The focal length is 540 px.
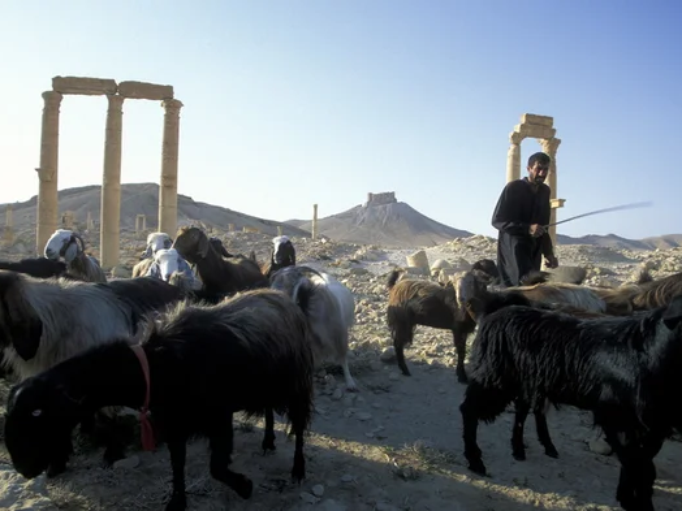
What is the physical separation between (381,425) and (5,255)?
2554cm

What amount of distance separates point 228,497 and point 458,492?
1.70 metres

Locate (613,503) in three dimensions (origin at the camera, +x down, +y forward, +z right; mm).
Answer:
(1823, 4019, 1997)

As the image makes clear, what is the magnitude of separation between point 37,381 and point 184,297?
2855mm

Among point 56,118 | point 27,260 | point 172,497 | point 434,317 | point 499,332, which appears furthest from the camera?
point 56,118

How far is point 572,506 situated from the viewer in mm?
3953

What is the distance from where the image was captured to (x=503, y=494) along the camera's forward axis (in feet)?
13.4

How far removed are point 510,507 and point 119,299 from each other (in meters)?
3.62

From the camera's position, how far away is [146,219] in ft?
196

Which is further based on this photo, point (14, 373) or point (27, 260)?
point (27, 260)

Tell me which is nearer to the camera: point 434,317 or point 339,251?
point 434,317

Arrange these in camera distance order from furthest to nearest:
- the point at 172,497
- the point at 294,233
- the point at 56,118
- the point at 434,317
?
the point at 294,233 > the point at 56,118 > the point at 434,317 > the point at 172,497

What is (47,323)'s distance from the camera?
413cm

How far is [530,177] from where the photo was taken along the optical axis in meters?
6.74

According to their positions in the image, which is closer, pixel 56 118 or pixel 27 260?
pixel 27 260

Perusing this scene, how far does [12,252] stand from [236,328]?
2909 cm

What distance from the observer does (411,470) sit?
14.1 ft

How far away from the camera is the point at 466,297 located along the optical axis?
19.9ft

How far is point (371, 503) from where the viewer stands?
384 centimetres

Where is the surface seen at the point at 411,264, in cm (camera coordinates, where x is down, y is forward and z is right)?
(36, 2128, 277)

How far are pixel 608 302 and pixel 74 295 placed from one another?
19.3 ft

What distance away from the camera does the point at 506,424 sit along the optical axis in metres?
5.52

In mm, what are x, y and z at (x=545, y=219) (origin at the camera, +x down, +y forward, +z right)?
(-452, 6785, 2542)
